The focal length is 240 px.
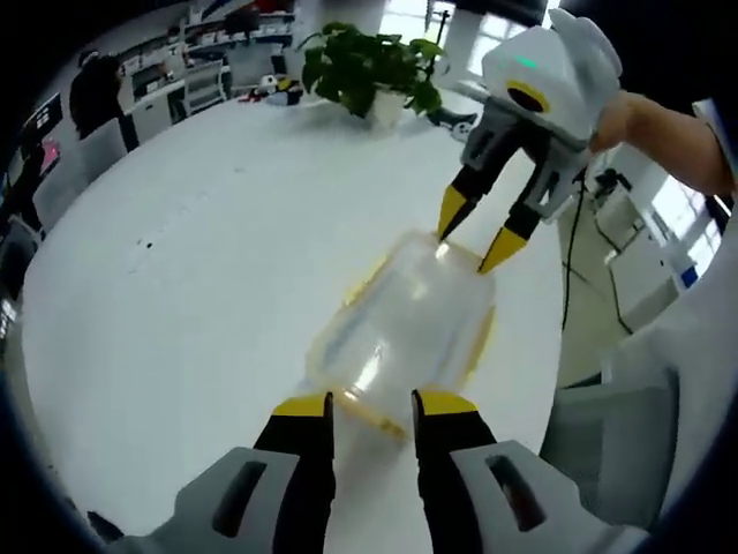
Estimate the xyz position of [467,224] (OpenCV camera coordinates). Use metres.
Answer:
(0.151, -0.088, 0.375)

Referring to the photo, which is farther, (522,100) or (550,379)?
(550,379)

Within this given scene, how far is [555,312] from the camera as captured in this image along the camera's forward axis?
30.5cm

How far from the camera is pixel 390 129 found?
0.52 m

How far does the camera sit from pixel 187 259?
252 mm

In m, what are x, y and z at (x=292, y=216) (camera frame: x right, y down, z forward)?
(-0.115, -0.086, 0.320)

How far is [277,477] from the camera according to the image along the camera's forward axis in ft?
0.14

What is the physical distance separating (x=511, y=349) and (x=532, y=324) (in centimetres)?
6.0

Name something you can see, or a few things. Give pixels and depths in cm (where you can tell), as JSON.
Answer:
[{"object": "round white table", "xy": [172, 290], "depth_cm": 22.4}, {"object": "potted plant", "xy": [369, 64]}, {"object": "clear plastic container", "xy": [404, 328]}]

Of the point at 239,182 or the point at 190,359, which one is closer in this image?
the point at 190,359

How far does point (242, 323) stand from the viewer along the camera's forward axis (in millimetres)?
224

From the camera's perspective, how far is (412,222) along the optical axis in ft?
1.15

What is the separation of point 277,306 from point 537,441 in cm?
34.0

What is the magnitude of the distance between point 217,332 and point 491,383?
0.982 ft

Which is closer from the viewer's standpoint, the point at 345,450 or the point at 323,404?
the point at 323,404

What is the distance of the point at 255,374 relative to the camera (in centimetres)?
19.9

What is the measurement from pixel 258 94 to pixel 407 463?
107.9 centimetres

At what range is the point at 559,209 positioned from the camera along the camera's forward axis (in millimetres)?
128
